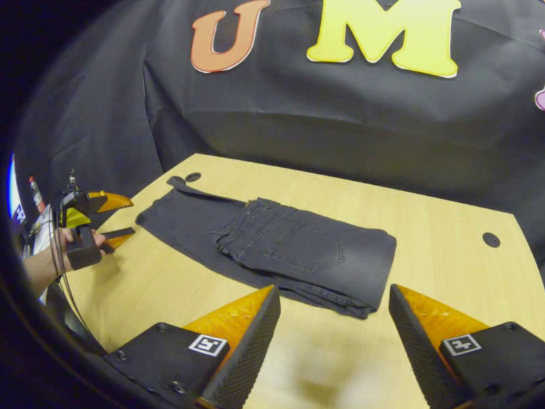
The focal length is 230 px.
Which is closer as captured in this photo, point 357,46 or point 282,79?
point 357,46

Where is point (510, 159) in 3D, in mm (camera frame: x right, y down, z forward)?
(587, -135, 297)

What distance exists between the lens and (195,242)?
1.440ft

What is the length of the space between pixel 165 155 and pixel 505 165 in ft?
3.709

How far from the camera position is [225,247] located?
39.0 cm

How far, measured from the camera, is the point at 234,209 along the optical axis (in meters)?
0.496

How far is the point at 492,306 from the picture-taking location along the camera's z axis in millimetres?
200

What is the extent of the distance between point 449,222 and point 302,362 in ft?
1.557

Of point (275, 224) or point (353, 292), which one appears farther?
point (275, 224)

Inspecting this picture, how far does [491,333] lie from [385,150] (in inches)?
21.03

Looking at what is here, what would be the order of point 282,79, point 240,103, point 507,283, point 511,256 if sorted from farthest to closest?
point 240,103 → point 282,79 → point 511,256 → point 507,283

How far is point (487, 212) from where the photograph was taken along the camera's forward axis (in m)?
0.395

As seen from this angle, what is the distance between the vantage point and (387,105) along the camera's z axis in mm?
406

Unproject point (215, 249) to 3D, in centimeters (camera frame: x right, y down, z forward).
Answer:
(-11.6, 9.7, 41.9)

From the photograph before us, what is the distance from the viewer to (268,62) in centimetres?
48.3

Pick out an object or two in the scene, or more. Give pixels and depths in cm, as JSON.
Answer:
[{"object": "jeans", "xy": [278, 251], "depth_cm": 36.0}, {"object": "table", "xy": [444, 251], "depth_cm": 34.1}]

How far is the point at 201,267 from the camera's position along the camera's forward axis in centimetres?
39.8

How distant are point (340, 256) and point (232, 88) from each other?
58.3cm
